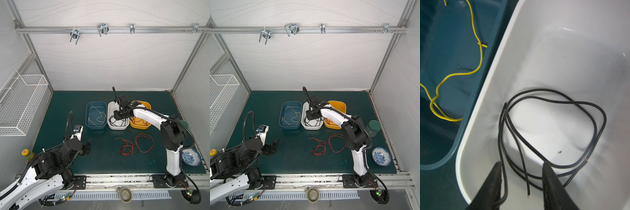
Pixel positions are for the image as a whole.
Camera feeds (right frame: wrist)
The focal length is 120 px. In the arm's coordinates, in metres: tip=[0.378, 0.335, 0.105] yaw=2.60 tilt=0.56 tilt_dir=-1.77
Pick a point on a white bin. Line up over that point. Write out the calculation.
White bin: pixel (486, 101)
Going straight down, the gripper lands at: (531, 140)
Error right in the picture ≈ -0.043 m
Error up in the picture ≈ 0.052 m
Picture right, in the arm's axes = (cos(yaw), sin(yaw)) = (cos(2.60), sin(2.60)) = (-0.857, 0.516)
Picture up, in the arm's axes = (-sin(yaw), cos(yaw)) = (-0.516, -0.857)
Move = error right × picture right + error up × picture up = -0.043 × (-0.857, 0.516) + 0.052 × (-0.516, -0.857) = (0.010, -0.067) m
Target = tip + move = (0.378, 0.335) + (0.010, -0.067) = (0.388, 0.268) m
Length of the move = √(0.010² + (-0.067)²) = 0.068 m
Lined up before moving (within 0.02 m)? 0.068 ≥ 0.02, so no
